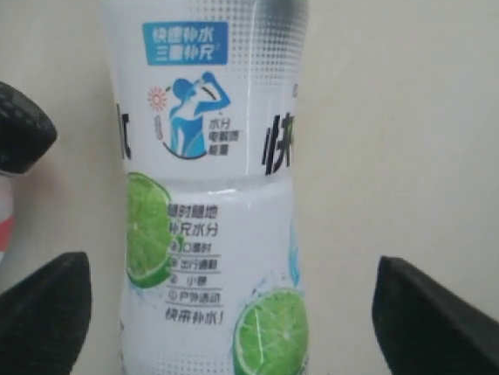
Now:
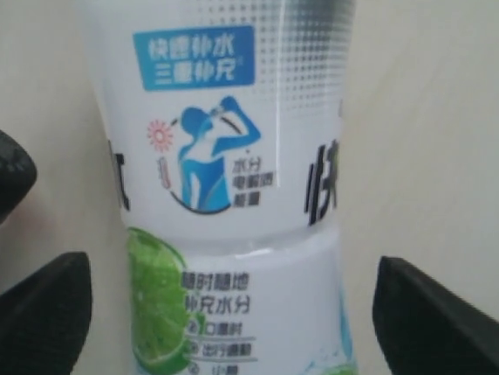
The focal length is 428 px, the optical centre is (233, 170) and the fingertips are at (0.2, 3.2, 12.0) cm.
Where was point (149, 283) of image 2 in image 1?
[143, 214]
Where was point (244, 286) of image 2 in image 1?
[214, 215]
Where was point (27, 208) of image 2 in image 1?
[44, 170]
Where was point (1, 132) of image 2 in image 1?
[30, 100]
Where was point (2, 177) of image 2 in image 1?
[32, 131]
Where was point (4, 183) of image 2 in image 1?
[33, 136]
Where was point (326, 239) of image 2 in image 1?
[280, 187]
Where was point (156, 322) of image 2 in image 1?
[146, 245]
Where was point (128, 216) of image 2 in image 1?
[129, 163]
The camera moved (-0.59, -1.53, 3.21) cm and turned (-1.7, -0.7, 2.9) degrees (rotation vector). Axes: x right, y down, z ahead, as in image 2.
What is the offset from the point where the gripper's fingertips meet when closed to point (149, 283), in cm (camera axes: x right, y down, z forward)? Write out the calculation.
Same point in image 1: (143, 214)
Lens distortion: small
Corrected for the turn = (143, 214) rotated by (1.7, 0.7, -2.9) degrees = (151, 205)
Parallax in y = 205 - 283 = -78 px
Pixels from centre = 205 - 170 = 35 px
Depth = (focal length * move down - pixels from centre * move ahead) / parallax = (428 * (-1.53) - 35 * 3.21) / (-78) = (-654.84 - 112.35) / (-78) = -767.19 / (-78) = 9.8 cm
Right of the camera = (x - centre x) * depth / focal length = (149 - 233) * 9.8 / 428 = -1.9 cm
Down from the camera = (y - centre y) * depth / focal length = (283 - 170) * 9.8 / 428 = 2.6 cm
Offset = (right, down, depth) - fingertips = (-1.9, 2.6, 9.8) - (0.2, 3.2, 12.0) = (-2.1, -0.6, -2.2) cm
Is that point where the fingertips would close? maybe
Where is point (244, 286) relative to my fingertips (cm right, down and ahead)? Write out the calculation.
Same point in image 1: (214, 215)
Lens distortion: small
Corrected for the turn = (214, 215) rotated by (1.7, 0.7, -2.9) degrees = (221, 203)
Parallax in y = 203 - 286 = -83 px
Pixels from centre = 203 - 170 = 33 px
Depth = (focal length * move down - pixels from centre * move ahead) / parallax = (428 * (-1.53) - 33 * 3.21) / (-83) = (-654.84 - 105.93) / (-83) = -760.77 / (-83) = 9.2 cm
Right of the camera = (x - centre x) * depth / focal length = (244 - 233) * 9.2 / 428 = 0.2 cm
Down from the camera = (y - centre y) * depth / focal length = (286 - 170) * 9.2 / 428 = 2.5 cm
Offset = (right, down, depth) - fingertips = (0.2, 2.5, 9.2) - (0.2, 3.2, 12.0) = (0.0, -0.7, -2.8) cm
Is that point where the fingertips would close? maybe
